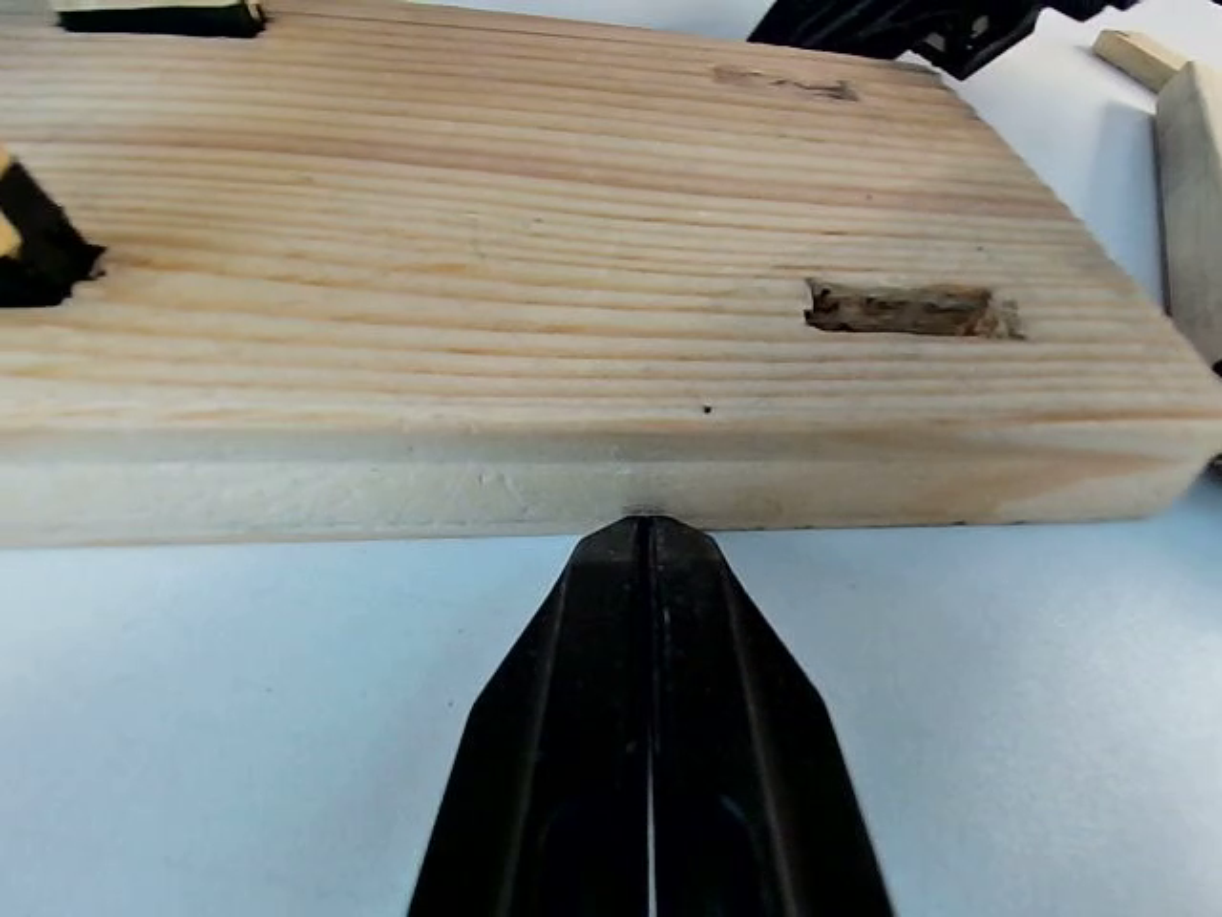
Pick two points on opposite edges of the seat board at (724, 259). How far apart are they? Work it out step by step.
Actual span ≈ 17.8 cm
Endpoints: (105, 274), (1101, 251)
Apparent span = √((1101 - 105)² + (274 - 251)²) = 996 px
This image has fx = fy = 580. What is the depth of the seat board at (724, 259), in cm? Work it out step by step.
Depth = focal length · actual span / apparent span = 580 · 17.8 / 996 = 10.4 cm
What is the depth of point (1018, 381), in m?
0.096
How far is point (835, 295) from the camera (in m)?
0.104
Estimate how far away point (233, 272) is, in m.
0.087
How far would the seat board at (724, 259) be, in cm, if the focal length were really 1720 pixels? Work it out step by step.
Depth = focal length · actual span / apparent span = 1720 · 17.8 / 996 = 30.7 cm
